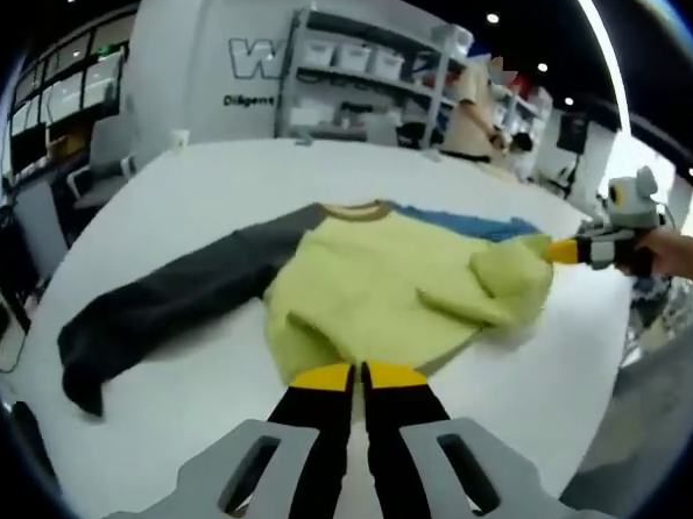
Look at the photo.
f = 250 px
Prompt: Is the white table located at 212,183 less than 20 centimetres away from where the picture was taken?
[1] Yes
[2] No
Response: 2

Prompt: Could you work out the distance between the white table located at 212,183 and the garment located at 386,293?
[1] 42 centimetres
[2] 74 centimetres
Response: 1

Prompt: From where this photo was taken, how far away is the garment located at 386,293?
[1] 101 centimetres
[2] 49 centimetres
[3] 24 centimetres
[4] 208 centimetres
Response: 3

Prompt: Find the depth of point 334,225.
[1] 34 centimetres
[2] 53 centimetres
Response: 1

